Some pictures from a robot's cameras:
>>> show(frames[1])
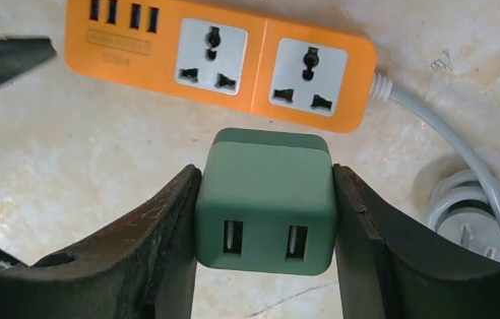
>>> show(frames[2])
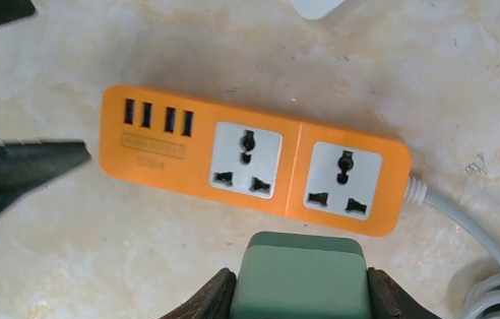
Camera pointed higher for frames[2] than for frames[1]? yes
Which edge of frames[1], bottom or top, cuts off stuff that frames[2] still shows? top
